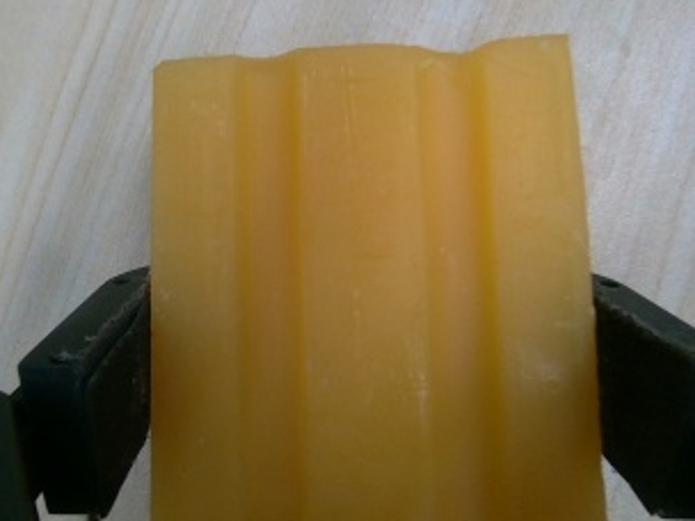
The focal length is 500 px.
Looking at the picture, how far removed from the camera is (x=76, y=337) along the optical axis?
0.066m

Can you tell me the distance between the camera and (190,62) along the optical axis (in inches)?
3.34

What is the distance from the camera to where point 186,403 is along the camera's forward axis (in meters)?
0.071

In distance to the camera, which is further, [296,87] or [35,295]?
[35,295]

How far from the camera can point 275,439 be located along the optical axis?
7.4cm

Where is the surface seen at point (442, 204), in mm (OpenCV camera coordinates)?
(16, -9, 85)

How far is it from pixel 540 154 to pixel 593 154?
0.038m

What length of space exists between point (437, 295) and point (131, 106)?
0.285 feet

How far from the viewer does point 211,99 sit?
85 mm

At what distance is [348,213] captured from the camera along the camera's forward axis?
0.083 metres

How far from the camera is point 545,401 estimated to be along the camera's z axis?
2.81 inches

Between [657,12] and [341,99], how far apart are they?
0.083m

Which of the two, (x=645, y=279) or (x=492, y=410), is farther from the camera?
(x=645, y=279)

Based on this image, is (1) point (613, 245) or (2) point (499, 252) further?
(1) point (613, 245)

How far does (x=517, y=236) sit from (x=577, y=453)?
0.111 feet

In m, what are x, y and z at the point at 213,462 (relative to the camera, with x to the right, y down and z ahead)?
(-0.019, 0.029, 0.070)

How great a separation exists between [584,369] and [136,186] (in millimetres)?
99

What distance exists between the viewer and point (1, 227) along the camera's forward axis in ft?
0.371

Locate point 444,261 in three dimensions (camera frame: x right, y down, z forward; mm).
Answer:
(16, 0, 84)

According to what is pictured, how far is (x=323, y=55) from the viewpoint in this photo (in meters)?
0.084

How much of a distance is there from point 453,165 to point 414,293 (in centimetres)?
2.6
